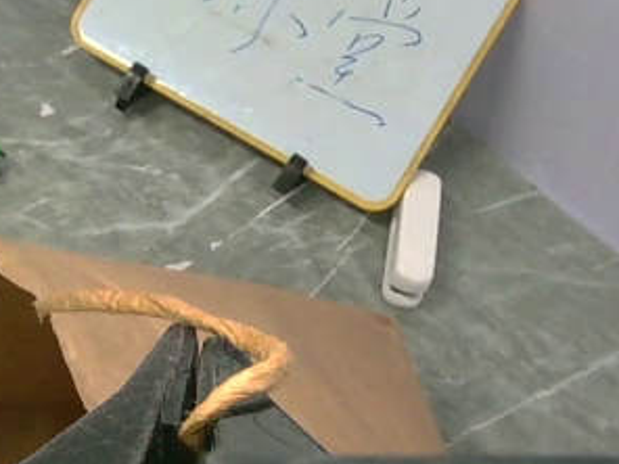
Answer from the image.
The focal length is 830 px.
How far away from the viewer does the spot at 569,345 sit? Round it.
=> That's 61 centimetres.
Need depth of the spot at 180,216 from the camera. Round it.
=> The spot at 180,216 sits about 61 centimetres away.
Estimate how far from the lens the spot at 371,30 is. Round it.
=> Estimated at 63 centimetres.
